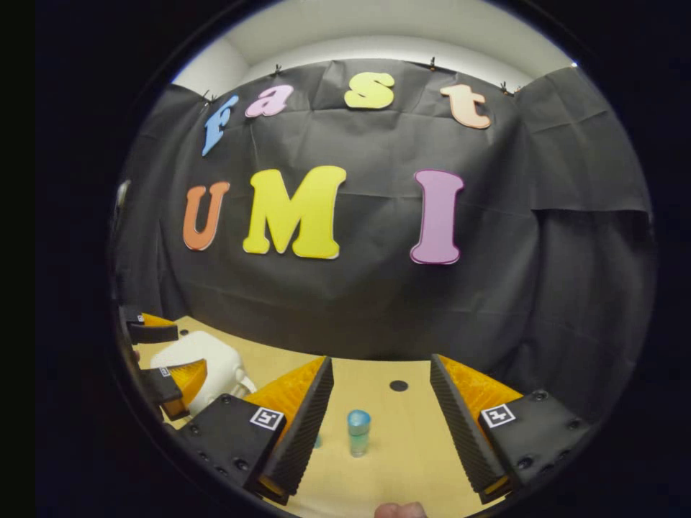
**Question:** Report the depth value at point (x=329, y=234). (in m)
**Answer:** 0.748

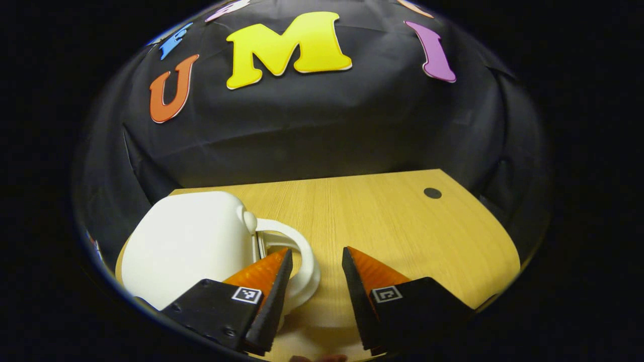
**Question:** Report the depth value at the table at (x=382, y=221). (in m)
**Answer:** 0.289

